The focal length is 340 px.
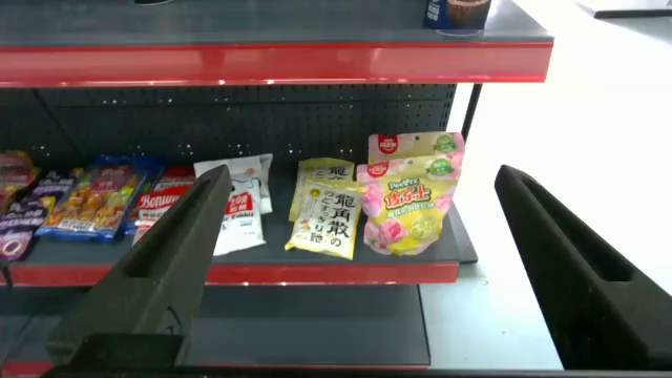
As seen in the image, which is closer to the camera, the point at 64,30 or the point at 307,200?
the point at 64,30

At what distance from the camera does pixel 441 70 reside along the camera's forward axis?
358mm

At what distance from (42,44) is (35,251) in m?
0.517

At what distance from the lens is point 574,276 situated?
0.273 ft

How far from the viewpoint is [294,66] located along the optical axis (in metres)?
0.348

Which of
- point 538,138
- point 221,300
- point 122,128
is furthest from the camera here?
point 538,138

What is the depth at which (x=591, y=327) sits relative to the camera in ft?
0.252

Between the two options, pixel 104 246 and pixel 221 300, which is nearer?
pixel 104 246

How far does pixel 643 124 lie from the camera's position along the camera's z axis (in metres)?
2.017

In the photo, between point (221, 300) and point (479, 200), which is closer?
point (221, 300)

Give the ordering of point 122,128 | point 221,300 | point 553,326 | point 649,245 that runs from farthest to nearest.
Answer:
point 649,245 → point 221,300 → point 122,128 → point 553,326

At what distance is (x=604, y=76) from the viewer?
7.808 feet

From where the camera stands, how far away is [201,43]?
0.337 metres

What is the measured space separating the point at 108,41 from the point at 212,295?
2.860ft

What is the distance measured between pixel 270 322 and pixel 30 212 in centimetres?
63.8

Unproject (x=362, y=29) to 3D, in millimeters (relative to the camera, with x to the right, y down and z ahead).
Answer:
(28, -164, 353)

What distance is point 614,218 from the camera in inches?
58.20

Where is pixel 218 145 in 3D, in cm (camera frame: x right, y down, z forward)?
(-27.6, -10.5, 81.9)

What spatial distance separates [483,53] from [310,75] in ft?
0.587

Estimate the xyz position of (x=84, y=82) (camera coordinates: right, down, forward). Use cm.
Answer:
(-25.9, -11.1, 35.4)

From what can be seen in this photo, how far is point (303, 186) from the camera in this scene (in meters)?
0.765

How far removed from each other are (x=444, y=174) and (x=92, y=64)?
495 mm

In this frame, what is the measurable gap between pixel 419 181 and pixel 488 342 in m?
0.779
